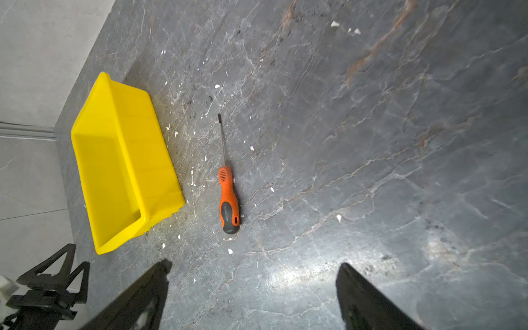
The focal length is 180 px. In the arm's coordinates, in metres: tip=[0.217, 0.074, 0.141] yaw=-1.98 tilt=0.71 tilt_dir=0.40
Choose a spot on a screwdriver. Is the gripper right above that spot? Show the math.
Screwdriver: pixel (230, 217)
Going straight down, the gripper lands at: (313, 212)
Error right in the image ≈ -0.099 m
Error up in the image ≈ -0.013 m
Image right, in the arm's axes = (cos(yaw), sin(yaw)) = (cos(-1.98), sin(-1.98)) = (-0.398, -0.917)
Image up, in the arm's axes = (-sin(yaw), cos(yaw)) = (0.917, -0.398)
Move = error right × image right + error up × image up = -0.099 × (-0.398, -0.917) + (-0.013) × (0.917, -0.398) = (0.027, 0.096) m
New position = tip + move = (0.217, 0.074) + (0.027, 0.096) = (0.244, 0.170) m
Distance to move = √(0.027² + 0.096²) = 0.100 m
Lined up (within 0.02 m)? 0.100 ≥ 0.02, so no
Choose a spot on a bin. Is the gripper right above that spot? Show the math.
Bin: pixel (142, 195)
Going straight down, the gripper lands at: (313, 212)
Error right in the image ≈ -0.212 m
Error up in the image ≈ 0.011 m
Image right, in the arm's axes = (cos(yaw), sin(yaw)) = (cos(-1.98), sin(-1.98)) = (-0.398, -0.917)
Image up, in the arm's axes = (-sin(yaw), cos(yaw)) = (0.917, -0.398)
Move = error right × image right + error up × image up = -0.212 × (-0.398, -0.917) + 0.011 × (0.917, -0.398) = (0.094, 0.190) m
New position = tip + move = (0.217, 0.074) + (0.094, 0.190) = (0.311, 0.264) m
Distance to move = √(0.094² + 0.190²) = 0.212 m
Lined up (within 0.02 m)? 0.212 ≥ 0.02, so no
